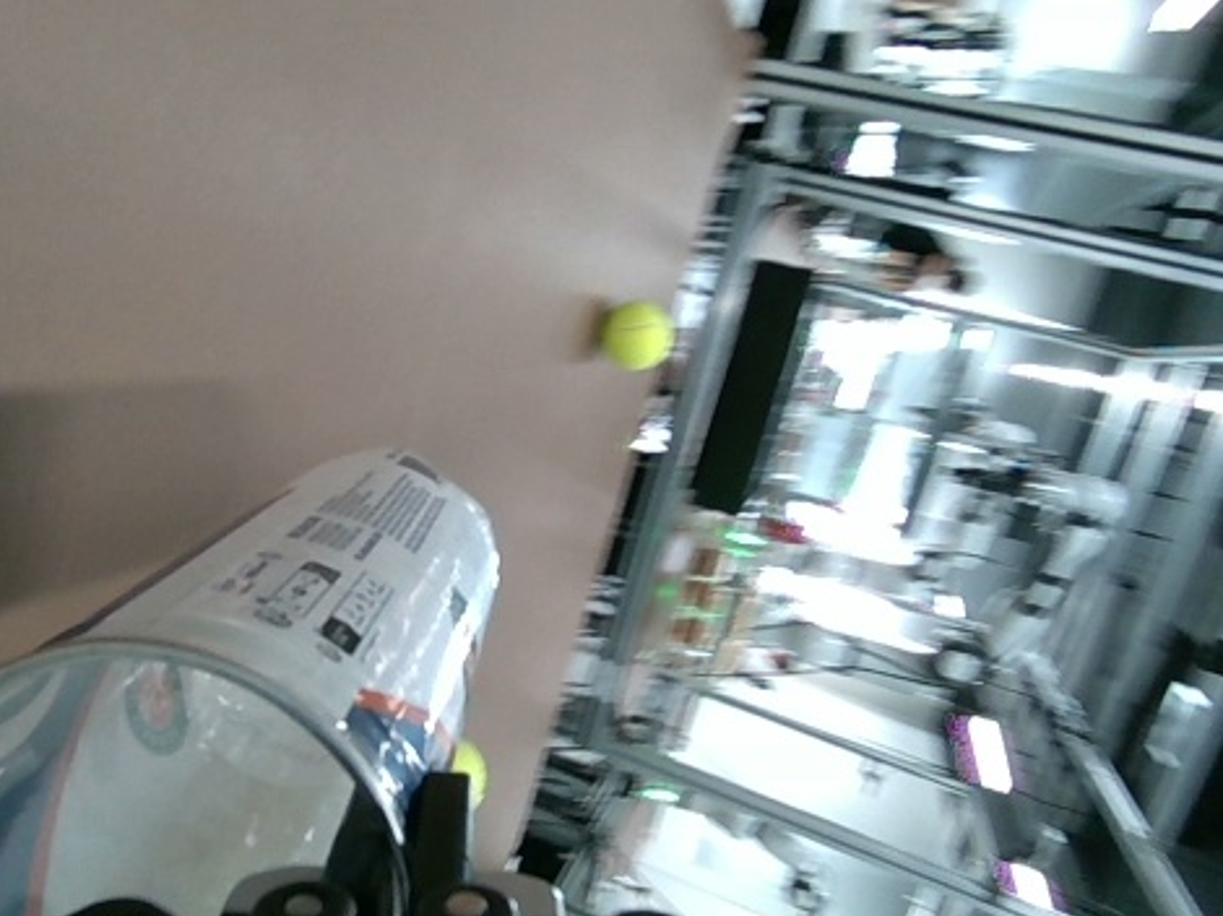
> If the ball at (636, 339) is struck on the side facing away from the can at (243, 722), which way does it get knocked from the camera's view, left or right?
left
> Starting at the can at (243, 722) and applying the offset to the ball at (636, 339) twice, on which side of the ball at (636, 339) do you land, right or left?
right
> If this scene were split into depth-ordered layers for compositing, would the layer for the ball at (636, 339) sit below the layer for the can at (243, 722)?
yes
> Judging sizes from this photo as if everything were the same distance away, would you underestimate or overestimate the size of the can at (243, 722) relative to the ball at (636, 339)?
overestimate
